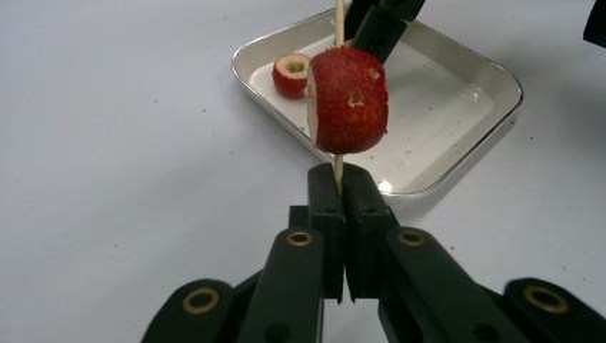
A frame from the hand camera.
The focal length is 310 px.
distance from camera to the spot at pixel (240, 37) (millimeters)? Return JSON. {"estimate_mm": 243}
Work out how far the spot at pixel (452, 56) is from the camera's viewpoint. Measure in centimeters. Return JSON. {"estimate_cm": 22.8}
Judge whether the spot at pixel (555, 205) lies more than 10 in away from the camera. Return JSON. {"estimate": false}
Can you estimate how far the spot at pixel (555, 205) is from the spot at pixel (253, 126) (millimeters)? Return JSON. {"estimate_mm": 177}
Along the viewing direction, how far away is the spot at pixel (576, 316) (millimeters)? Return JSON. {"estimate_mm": 49}
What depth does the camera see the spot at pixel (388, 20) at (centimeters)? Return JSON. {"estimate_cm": 17.1}
